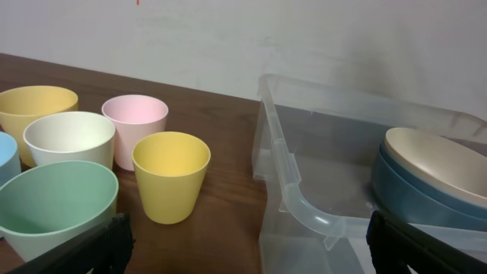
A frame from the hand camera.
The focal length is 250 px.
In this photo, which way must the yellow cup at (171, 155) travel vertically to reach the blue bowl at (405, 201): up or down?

Down.

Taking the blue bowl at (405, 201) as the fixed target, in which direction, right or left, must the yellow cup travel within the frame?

Right.

